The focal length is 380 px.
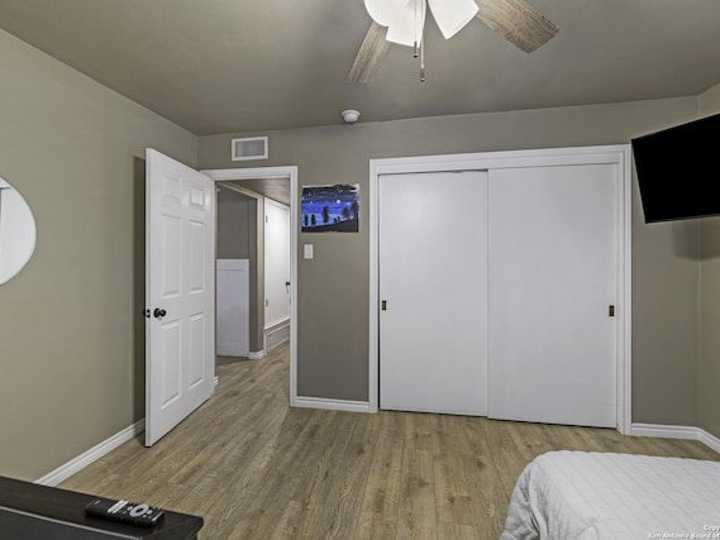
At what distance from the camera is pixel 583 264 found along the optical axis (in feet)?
9.22

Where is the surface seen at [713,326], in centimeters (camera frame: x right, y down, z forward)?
(232, 37, 254)

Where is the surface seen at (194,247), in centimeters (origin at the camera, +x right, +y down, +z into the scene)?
(-133, -18, 299)

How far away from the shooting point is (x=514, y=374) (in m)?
2.91

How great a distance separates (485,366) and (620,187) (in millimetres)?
1619

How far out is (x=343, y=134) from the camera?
10.2 feet

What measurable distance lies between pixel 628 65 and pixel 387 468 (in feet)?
8.96

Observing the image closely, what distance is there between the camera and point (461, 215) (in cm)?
299

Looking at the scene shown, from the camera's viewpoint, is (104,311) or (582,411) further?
(582,411)

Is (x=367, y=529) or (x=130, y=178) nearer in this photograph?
(x=367, y=529)

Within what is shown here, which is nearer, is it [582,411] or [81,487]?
[81,487]

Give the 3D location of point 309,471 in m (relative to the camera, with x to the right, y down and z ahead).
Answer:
(-0.30, 1.18, 2.22)

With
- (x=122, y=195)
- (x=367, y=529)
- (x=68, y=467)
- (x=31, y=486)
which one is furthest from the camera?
(x=122, y=195)

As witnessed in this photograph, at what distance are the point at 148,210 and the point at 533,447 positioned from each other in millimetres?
2972

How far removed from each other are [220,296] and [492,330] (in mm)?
3404

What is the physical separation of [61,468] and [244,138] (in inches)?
104

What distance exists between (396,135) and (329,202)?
76 centimetres

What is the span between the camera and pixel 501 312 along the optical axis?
2910 mm

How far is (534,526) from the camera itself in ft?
4.36

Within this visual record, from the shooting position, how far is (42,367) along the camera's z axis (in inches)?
78.6

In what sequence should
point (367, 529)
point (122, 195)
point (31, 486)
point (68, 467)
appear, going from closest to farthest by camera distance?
point (31, 486)
point (367, 529)
point (68, 467)
point (122, 195)

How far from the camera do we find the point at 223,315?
192 inches

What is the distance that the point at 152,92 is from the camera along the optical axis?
8.11ft
